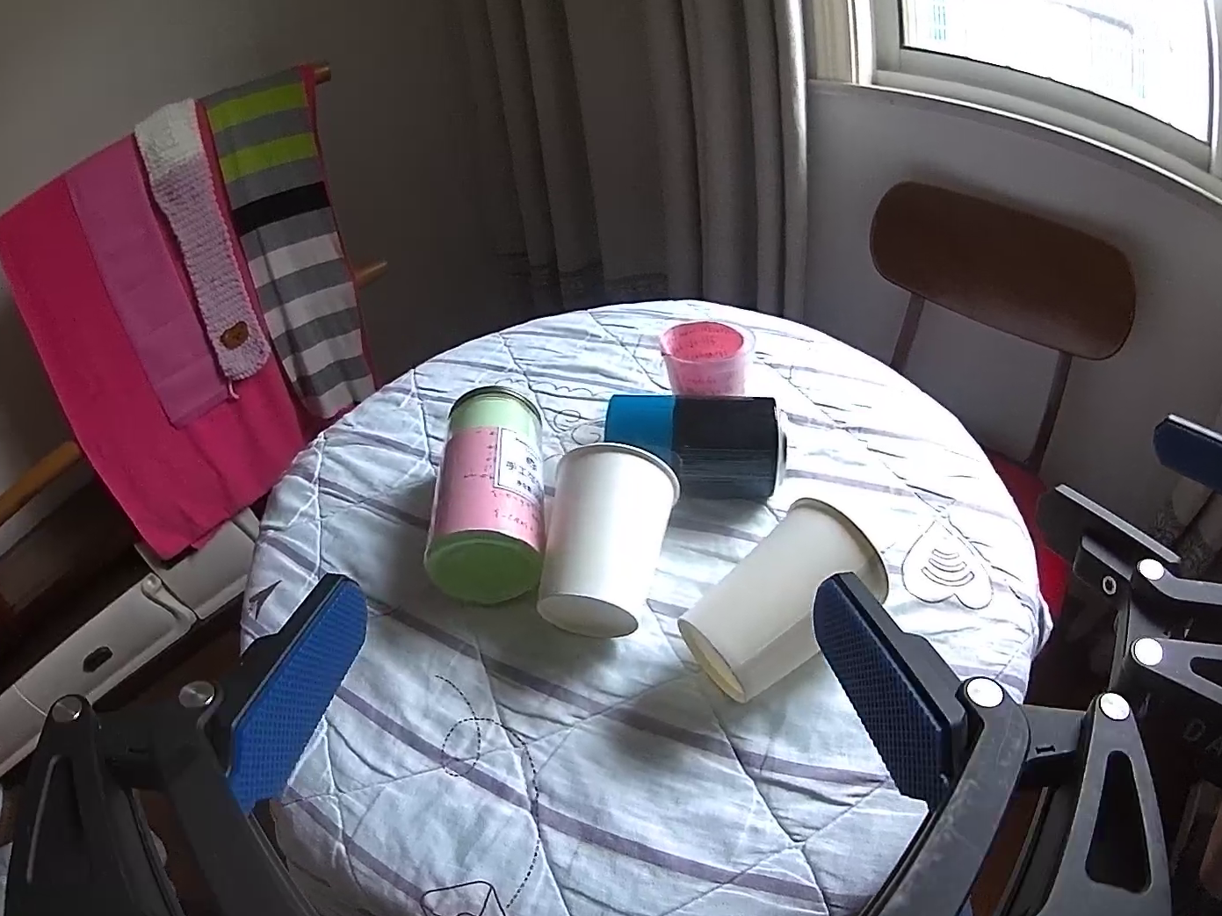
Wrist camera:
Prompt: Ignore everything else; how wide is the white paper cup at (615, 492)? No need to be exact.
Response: Roughly 2 inches.

